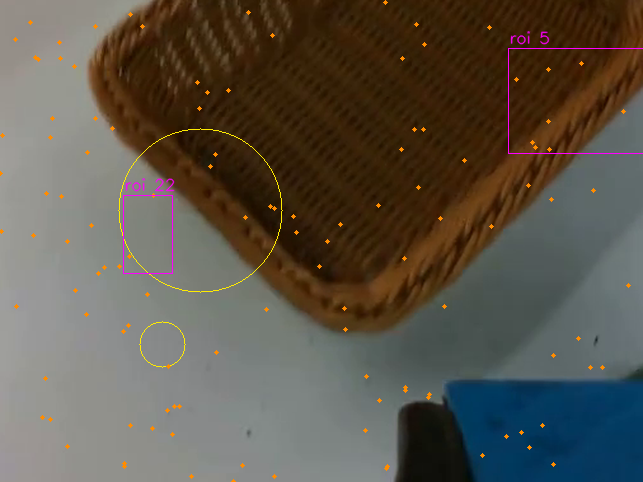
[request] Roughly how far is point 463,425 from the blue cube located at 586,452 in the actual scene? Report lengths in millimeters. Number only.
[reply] 17
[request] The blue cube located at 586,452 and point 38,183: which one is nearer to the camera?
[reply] blue cube located at 586,452
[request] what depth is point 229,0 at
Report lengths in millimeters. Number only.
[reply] 399
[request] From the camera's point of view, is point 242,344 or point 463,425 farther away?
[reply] point 242,344
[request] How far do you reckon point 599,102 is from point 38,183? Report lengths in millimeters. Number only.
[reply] 282
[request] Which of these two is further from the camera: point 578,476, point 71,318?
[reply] point 71,318
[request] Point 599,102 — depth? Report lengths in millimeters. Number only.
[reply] 366
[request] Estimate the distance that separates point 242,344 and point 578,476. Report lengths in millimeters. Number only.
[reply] 281
